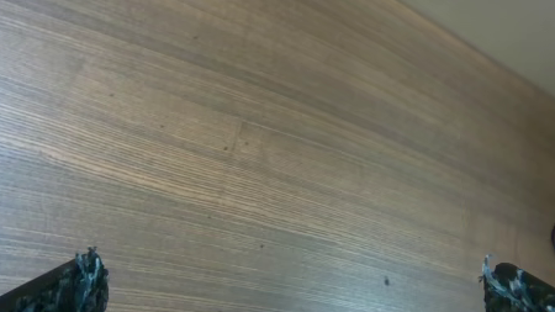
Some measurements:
Along the viewing axis, the spot at pixel (408, 236) lies beyond the spot at pixel (67, 132) by 15 centimeters.
The spot at pixel (454, 299) has a depth from the camera of 53 centimeters.
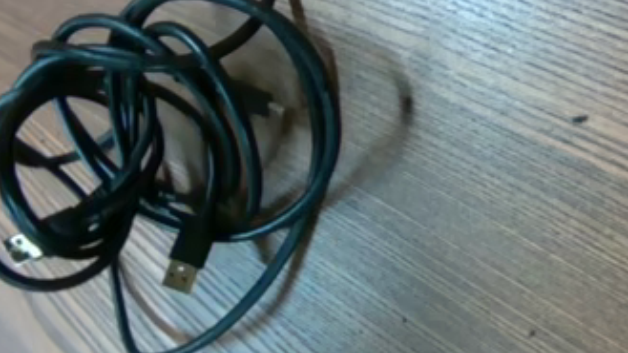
Along the viewing axis, the spot at pixel (147, 124) lies beyond the spot at pixel (497, 41) by 8 centimeters.
The spot at pixel (279, 35) has a depth from the camera of 25 centimeters.
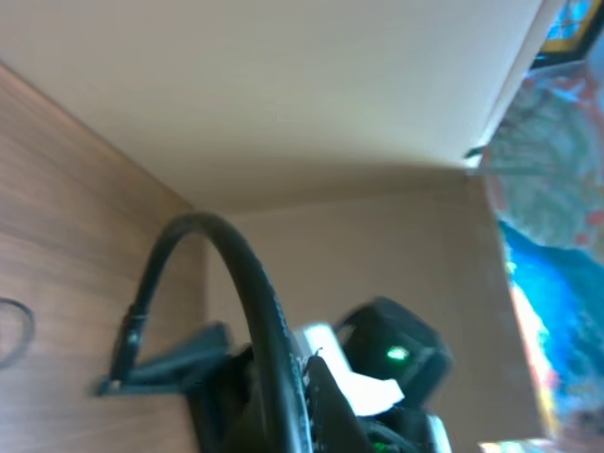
The spot at pixel (581, 397) has a depth from the camera of 209 centimeters.
